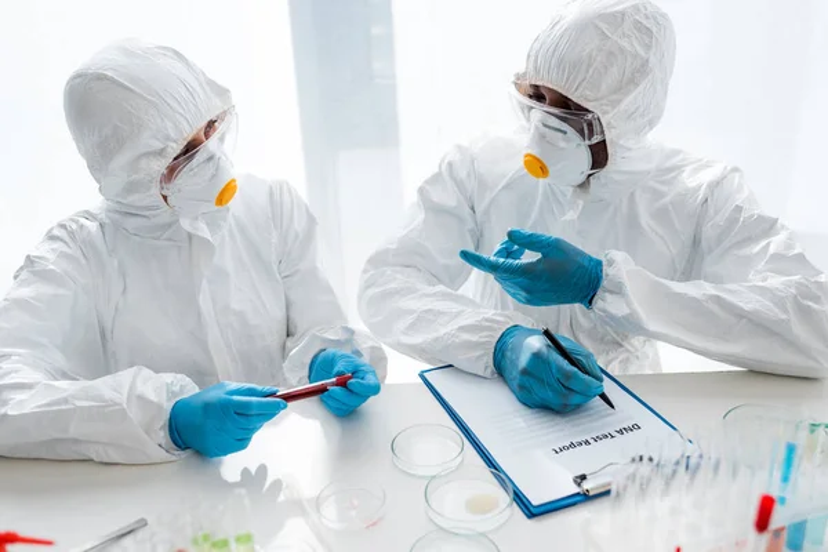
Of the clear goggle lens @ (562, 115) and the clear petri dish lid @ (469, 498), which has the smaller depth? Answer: Pretty sure it's the clear petri dish lid.
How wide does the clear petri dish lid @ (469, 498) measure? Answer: About 8.9 cm, judging by the image.
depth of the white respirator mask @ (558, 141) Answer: I'd say 110.4 cm.
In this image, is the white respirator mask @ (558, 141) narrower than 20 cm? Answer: yes
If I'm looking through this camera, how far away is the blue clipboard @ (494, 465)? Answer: It's roughly 87.5 cm from the lens.
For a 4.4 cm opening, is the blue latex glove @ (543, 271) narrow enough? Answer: no
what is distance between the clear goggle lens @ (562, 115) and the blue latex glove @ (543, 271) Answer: It comes to 21.6 cm.
